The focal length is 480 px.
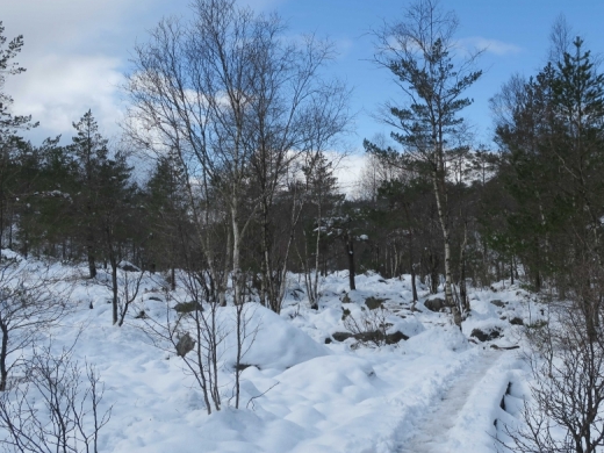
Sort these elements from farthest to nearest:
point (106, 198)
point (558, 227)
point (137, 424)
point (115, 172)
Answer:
point (115, 172) → point (106, 198) → point (558, 227) → point (137, 424)

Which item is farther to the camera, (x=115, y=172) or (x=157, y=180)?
(x=115, y=172)

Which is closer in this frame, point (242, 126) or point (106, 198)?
point (242, 126)

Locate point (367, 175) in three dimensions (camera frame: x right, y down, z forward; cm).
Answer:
(578, -442, 4188)

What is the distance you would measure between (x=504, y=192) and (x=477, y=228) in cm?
373

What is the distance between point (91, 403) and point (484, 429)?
6.03m

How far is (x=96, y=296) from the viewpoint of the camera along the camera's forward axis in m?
22.0

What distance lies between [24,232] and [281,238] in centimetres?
1304

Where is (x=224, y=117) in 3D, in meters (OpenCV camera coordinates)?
(-2.37, -3.39, 15.28)

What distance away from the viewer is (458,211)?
74.6 ft

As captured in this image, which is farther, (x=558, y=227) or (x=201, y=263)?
(x=558, y=227)

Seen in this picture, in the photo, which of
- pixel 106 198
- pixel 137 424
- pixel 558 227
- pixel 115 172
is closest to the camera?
pixel 137 424

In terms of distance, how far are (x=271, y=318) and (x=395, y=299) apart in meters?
16.1

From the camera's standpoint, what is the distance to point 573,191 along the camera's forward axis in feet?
46.2

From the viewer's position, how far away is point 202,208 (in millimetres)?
17343

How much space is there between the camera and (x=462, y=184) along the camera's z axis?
23.6m

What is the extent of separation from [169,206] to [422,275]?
1914cm

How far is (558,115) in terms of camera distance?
15906 mm

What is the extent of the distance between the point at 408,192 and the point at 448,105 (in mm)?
8131

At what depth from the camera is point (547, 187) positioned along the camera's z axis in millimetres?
15621

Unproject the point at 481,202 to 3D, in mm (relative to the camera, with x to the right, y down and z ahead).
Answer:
(8645, -1147, 22636)

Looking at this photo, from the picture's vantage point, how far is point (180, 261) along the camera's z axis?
8.05m

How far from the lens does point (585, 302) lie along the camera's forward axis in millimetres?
8538
